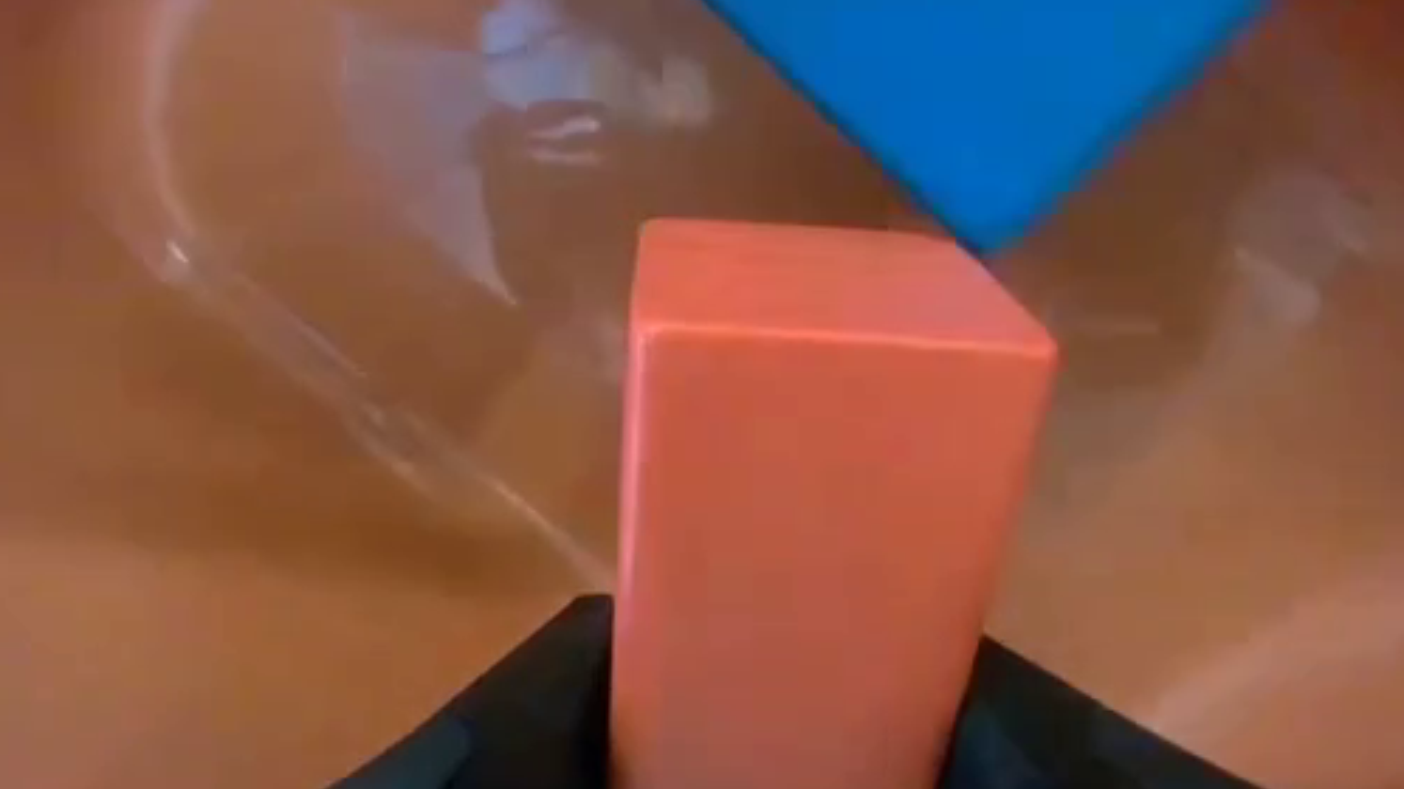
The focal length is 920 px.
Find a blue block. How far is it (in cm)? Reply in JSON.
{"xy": [985, 69], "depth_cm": 7.9}
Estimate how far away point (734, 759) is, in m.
0.081
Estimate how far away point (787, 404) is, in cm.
6.6
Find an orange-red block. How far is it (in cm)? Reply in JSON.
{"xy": [841, 359], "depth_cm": 6.5}
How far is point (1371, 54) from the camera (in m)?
0.100
